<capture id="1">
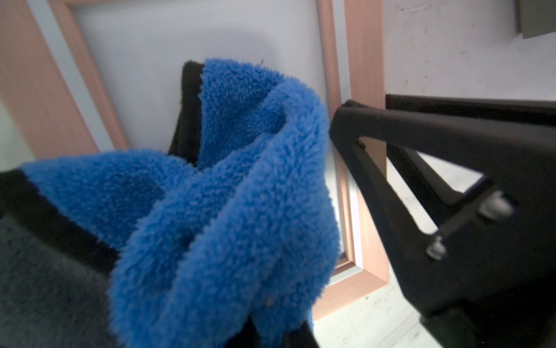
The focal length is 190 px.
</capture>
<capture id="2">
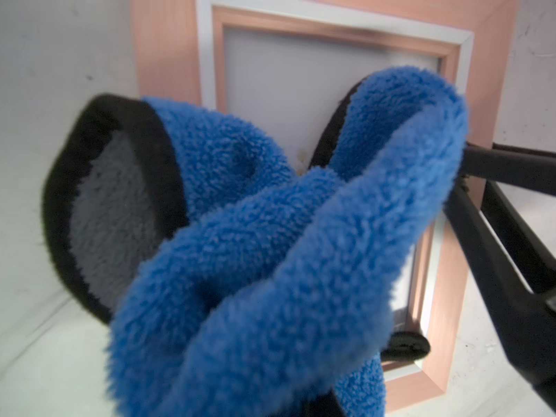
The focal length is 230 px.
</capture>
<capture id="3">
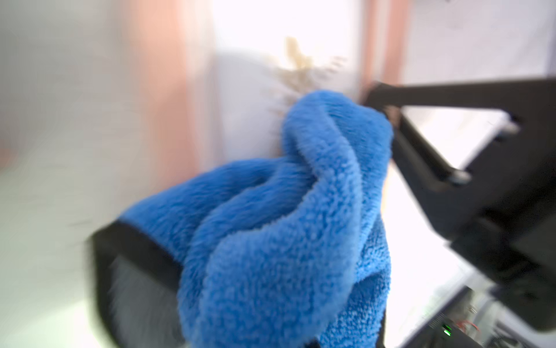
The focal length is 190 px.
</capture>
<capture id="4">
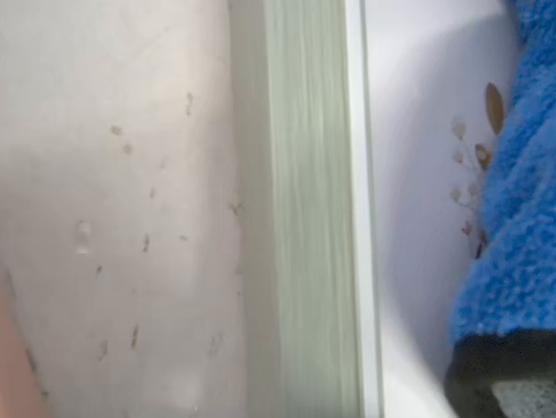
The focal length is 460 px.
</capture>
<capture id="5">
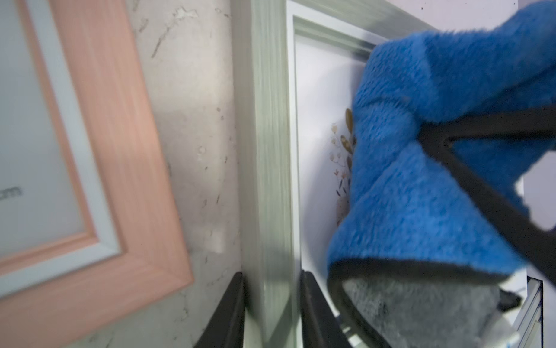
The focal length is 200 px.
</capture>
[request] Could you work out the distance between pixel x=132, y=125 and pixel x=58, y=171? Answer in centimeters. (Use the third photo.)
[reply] Close to 3.2 cm.
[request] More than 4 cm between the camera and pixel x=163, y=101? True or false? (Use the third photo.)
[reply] true
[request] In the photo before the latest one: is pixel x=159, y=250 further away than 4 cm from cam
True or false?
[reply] true
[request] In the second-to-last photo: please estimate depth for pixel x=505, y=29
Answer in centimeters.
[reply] Around 11.8 cm.
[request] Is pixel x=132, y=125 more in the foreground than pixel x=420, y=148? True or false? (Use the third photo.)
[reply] true
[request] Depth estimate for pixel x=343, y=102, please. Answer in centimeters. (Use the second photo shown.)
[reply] Maybe 9.9 cm.
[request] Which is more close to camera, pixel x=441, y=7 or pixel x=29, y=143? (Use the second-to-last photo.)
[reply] Pixel x=29, y=143, by the look of it.
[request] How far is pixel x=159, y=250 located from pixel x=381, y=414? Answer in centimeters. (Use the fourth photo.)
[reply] approx 5.9 cm
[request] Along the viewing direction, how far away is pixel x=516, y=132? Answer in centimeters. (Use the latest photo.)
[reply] That's 8.1 cm.
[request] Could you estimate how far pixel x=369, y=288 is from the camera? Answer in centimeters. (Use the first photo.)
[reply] I'd estimate 13.5 cm.
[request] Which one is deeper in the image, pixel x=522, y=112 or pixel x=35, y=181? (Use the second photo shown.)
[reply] It's pixel x=522, y=112.
